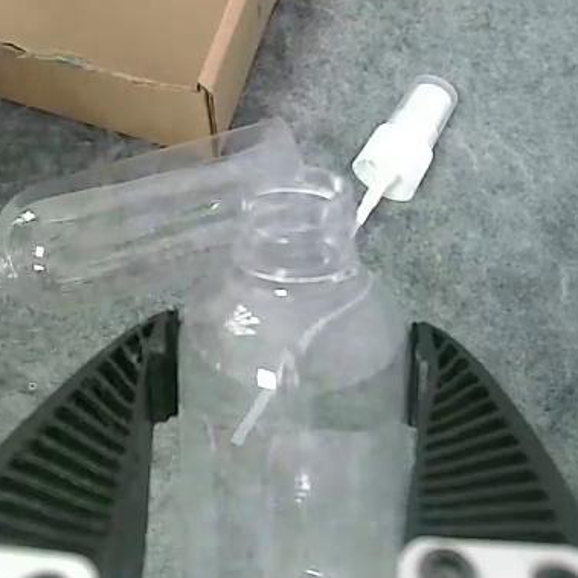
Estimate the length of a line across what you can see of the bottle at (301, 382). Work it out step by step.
Real size ≈ 4.2 cm
Edges: (179, 382), (404, 382)
Apparent size = 404 - 179 = 225 px
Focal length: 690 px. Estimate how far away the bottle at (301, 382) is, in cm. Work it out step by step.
Depth = focal length × real size / apparent size = 690 × 4.2 / 225 = 12.9 cm
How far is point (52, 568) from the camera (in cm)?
7.4
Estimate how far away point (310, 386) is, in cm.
12.4
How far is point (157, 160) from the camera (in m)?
0.25
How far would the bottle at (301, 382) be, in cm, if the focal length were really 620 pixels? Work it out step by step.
Depth = focal length × real size / apparent size = 620 × 4.2 / 225 = 11.6 cm
